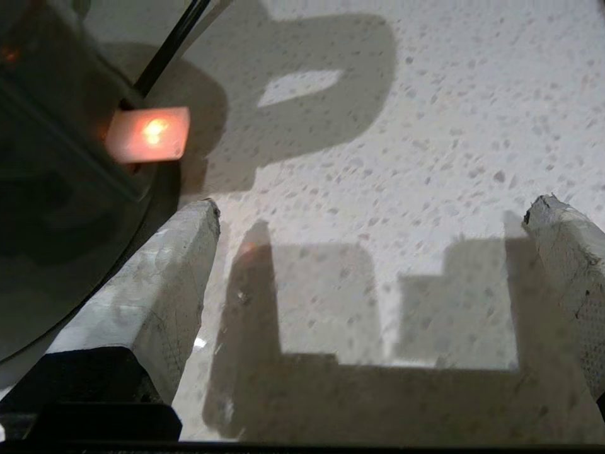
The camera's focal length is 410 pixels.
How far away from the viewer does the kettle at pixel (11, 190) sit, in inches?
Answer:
Roughly 4.0 inches.
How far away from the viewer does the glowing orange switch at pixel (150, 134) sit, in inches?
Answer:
Roughly 4.9 inches.
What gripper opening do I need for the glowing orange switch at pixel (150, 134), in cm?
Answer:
Around 1.6 centimeters across.
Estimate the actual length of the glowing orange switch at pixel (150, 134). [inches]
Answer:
1.0 inches or so.
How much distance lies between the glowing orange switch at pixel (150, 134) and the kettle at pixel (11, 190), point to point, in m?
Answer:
They're about 0.039 meters apart.
